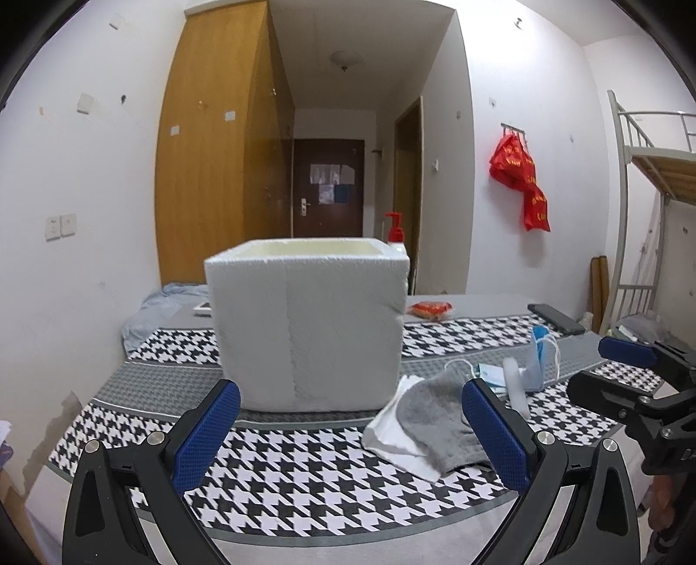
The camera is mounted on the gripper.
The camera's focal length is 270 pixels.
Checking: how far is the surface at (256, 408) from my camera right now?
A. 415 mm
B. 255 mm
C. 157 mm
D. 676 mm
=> B. 255 mm
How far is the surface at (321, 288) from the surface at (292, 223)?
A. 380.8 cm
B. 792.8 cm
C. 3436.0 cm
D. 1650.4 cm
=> A. 380.8 cm
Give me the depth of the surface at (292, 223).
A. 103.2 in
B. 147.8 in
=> B. 147.8 in
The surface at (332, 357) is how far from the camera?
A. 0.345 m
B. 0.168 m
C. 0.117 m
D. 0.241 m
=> D. 0.241 m
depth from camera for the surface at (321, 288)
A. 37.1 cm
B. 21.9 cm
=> B. 21.9 cm
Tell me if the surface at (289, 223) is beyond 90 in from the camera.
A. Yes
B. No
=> A. Yes
